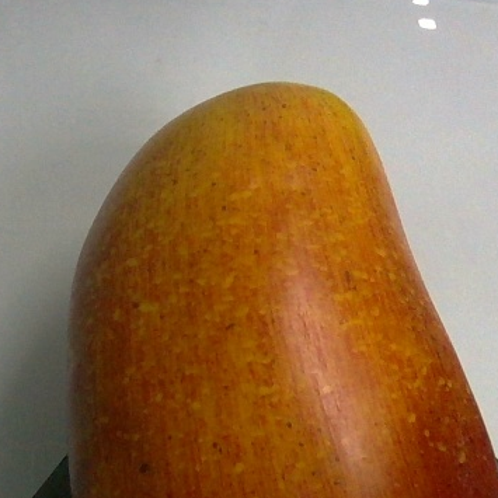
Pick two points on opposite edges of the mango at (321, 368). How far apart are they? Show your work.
Actual size ≈ 4.9 cm
Endpoints: (72, 368), (460, 368)
Apparent size = 460 - 72 = 388 px
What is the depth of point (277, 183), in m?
0.069
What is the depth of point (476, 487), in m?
0.067
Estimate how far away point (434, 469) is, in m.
0.063
